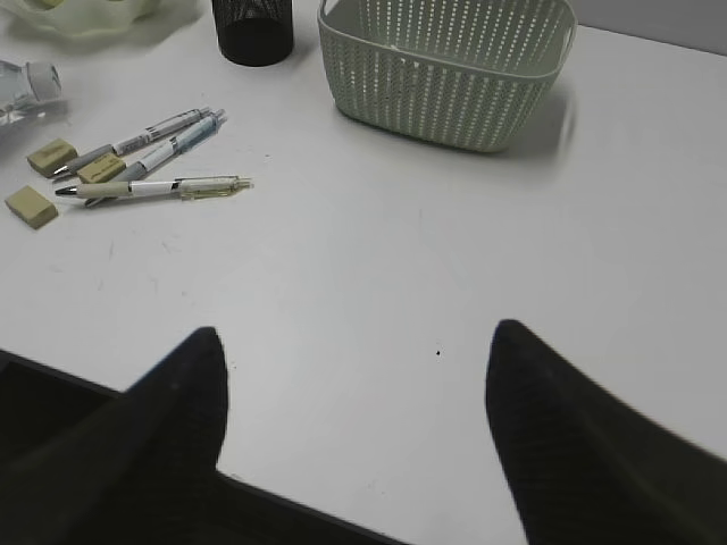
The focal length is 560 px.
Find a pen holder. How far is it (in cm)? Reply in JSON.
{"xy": [253, 27], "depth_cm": 53.2}
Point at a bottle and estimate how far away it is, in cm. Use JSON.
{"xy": [28, 85], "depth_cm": 50.5}
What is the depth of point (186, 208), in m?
0.438
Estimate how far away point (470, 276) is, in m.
0.411
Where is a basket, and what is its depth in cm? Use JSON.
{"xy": [450, 73], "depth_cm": 42.9}
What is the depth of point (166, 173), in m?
0.461
